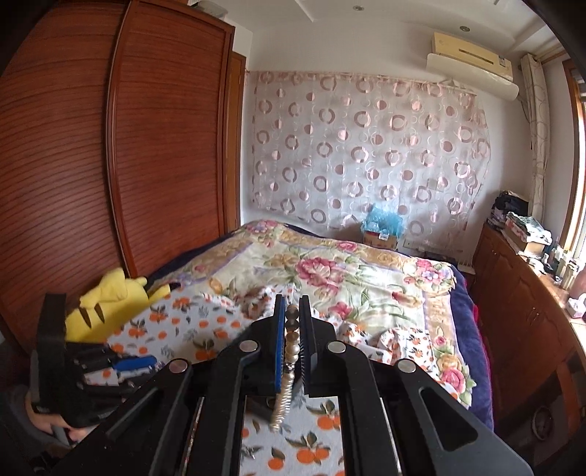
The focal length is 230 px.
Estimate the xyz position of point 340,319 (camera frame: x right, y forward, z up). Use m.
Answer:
(0.188, 0.838, -0.284)

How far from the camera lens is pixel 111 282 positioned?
0.56 metres

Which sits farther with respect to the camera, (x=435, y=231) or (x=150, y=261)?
(x=435, y=231)

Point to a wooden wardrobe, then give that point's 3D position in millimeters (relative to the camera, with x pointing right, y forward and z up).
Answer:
(110, 165), at (-709, 624, 319)

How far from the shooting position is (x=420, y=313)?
86.9 cm

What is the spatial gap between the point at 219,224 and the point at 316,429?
1.33 meters

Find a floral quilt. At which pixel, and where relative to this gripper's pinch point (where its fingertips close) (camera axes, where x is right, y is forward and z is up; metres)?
[330,278], offset (0.189, 0.978, -0.122)

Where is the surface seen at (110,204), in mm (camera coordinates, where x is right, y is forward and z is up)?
(-756, 703, 175)

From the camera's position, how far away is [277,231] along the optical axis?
1486 mm

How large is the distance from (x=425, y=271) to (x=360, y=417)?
135.9cm

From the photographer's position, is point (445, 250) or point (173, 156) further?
point (445, 250)

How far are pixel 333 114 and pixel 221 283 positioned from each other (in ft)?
5.50

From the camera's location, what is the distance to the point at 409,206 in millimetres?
1797

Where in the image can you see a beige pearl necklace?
(291, 352)

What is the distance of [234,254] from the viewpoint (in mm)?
1172

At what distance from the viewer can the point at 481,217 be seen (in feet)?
4.87

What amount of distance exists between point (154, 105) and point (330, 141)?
4.948 feet

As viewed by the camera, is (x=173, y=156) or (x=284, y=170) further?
(x=284, y=170)

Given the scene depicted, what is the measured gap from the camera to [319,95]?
1684mm

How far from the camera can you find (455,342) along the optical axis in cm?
68.2
